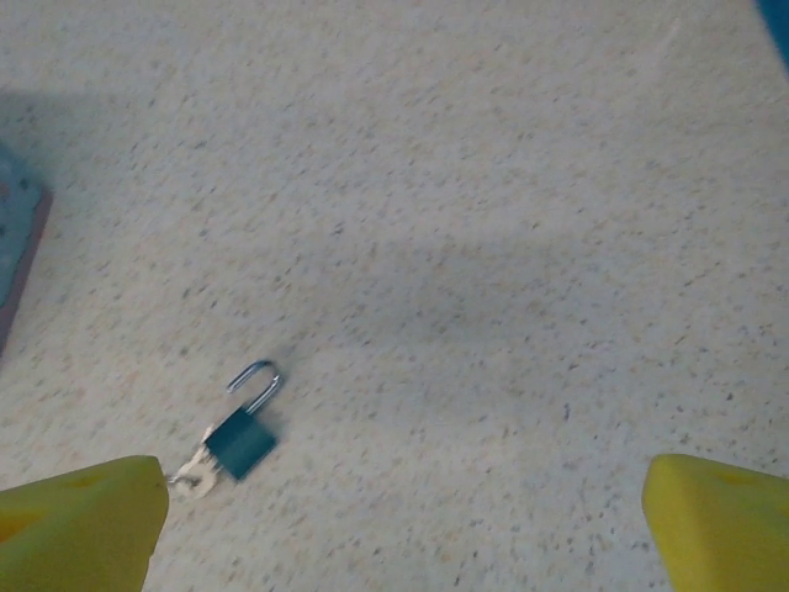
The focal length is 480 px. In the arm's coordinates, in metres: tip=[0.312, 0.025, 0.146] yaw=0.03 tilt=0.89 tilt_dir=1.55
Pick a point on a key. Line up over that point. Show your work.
Key: at (190, 470)
Spot straight below the gripper: (384, 502)
Offset right in the picture: about -0.089 m
Offset up in the picture: about 0.014 m
Picture right, in the arm's axes = (cos(yaw), sin(yaw)) = (cos(0.03), sin(0.03)) = (1.000, 0.030)
Picture up, in the arm's axes = (-sin(yaw), cos(yaw)) = (-0.030, 1.000)
Move = offset right * picture right + offset up * picture up = -0.089 * (1.000, 0.030) + 0.014 * (-0.030, 1.000) = (-0.089, 0.011) m
New position = tip + move = (0.312, 0.025) + (-0.089, 0.011) = (0.223, 0.036) m
Length of the move = sqrt((-0.089)^2 + 0.011^2) = 0.090 m
Lined up to begin with (within 0.02 m)? 0.090 >= 0.02, so no
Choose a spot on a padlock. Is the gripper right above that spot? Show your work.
Padlock: at (242, 439)
Spot straight below the gripper: (384, 502)
Offset right in the picture: about -0.064 m
Offset up in the picture: about 0.026 m
Picture right, in the arm's axes = (cos(yaw), sin(yaw)) = (cos(0.03), sin(0.03)) = (1.000, 0.030)
Picture up, in the arm's axes = (-sin(yaw), cos(yaw)) = (-0.030, 1.000)
Move = offset right * picture right + offset up * picture up = -0.064 * (1.000, 0.030) + 0.026 * (-0.030, 1.000) = (-0.065, 0.024) m
New position = tip + move = (0.312, 0.025) + (-0.065, 0.024) = (0.247, 0.049) m
Length of the move = sqrt((-0.065)^2 + 0.024^2) = 0.069 m
Lined up (within 0.02 m)? 0.069 >= 0.02, so no
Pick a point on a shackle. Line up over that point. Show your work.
Shackle: at (257, 382)
Spot straight below the gripper: (384, 502)
Offset right in the picture: about -0.063 m
Offset up in the picture: about 0.055 m
Picture right, in the arm's axes = (cos(yaw), sin(yaw)) = (cos(0.03), sin(0.03)) = (1.000, 0.030)
Picture up, in the arm's axes = (-sin(yaw), cos(yaw)) = (-0.030, 1.000)
Move = offset right * picture right + offset up * picture up = -0.063 * (1.000, 0.030) + 0.055 * (-0.030, 1.000) = (-0.065, 0.053) m
New position = tip + move = (0.312, 0.025) + (-0.065, 0.053) = (0.247, 0.078) m
Length of the move = sqrt((-0.065)^2 + 0.053^2) = 0.084 m
Lined up to begin with (within 0.02 m)? 0.084 >= 0.02, so no
